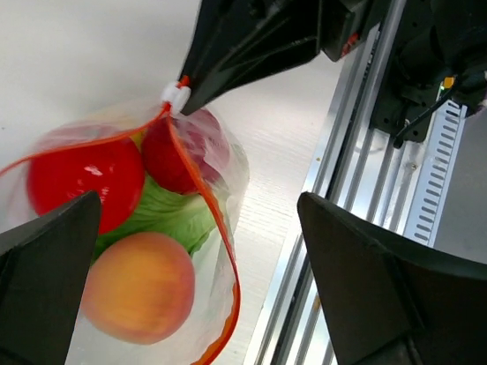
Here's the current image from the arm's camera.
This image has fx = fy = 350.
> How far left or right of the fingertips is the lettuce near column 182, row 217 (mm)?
left by 21 millimeters
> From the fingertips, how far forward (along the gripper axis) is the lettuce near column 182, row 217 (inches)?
3.4 inches
